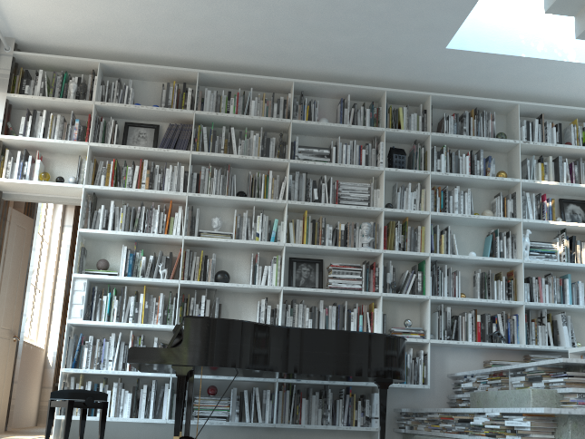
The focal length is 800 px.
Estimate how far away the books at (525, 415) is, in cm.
429.5
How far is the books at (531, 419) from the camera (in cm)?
429.0
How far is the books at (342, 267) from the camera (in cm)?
697.3
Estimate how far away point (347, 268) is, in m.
6.97
